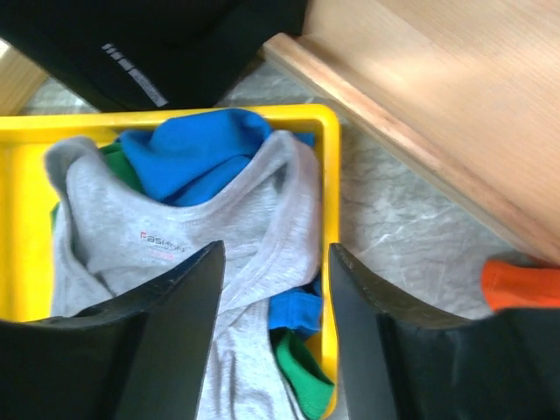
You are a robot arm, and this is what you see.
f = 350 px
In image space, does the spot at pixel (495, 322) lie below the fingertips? yes
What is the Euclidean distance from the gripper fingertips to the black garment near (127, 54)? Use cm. 19.1
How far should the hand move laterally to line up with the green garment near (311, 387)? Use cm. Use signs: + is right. +2.4
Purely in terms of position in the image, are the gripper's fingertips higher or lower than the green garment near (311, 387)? higher
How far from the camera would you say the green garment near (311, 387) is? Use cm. 24.7
